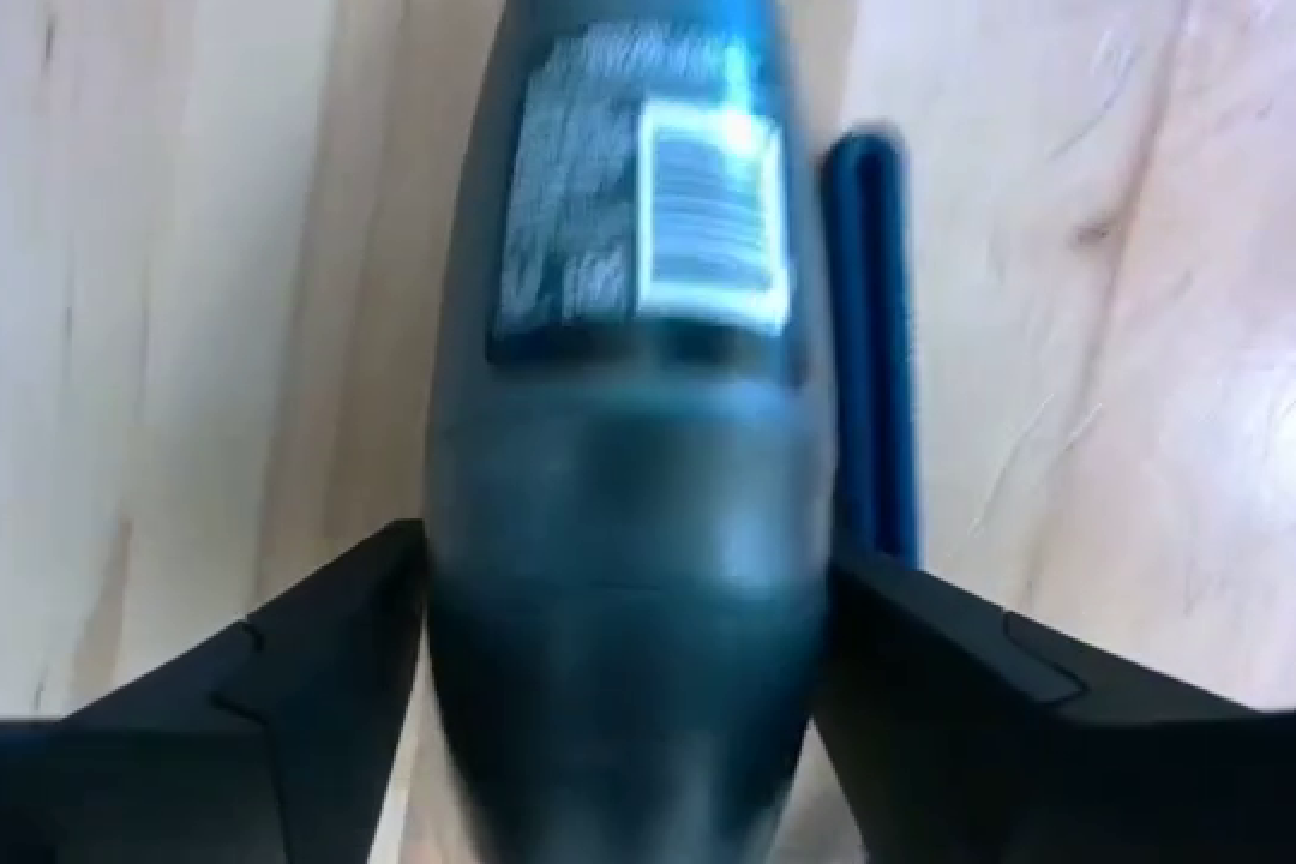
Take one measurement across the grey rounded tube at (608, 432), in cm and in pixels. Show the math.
Physical span: about 4.4 cm
Edges: (428, 432), (831, 432)
Apparent span = 831 - 428 = 403 px
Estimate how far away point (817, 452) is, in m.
0.082
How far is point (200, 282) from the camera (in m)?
0.105
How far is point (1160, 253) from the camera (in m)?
0.110
